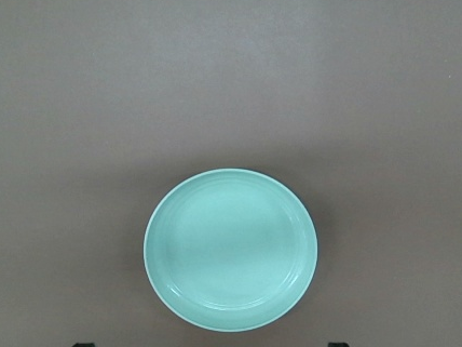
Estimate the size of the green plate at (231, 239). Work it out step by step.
Physical size ≈ 19.6 cm
Opposite edges: (144, 250), (316, 250)
Apparent size = 316 - 144 = 172 px
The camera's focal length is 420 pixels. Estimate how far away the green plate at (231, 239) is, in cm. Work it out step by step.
Distance from the camera = focal length · physical size / apparent size = 420 · 19.6 / 172 = 47.9 cm
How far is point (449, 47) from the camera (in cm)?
45.5
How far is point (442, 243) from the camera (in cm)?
50.6
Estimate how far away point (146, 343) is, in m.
0.523
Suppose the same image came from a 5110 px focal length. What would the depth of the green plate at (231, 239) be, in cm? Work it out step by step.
Distance from the camera = focal length · physical size / apparent size = 5110 · 19.6 / 172 = 582.3 cm
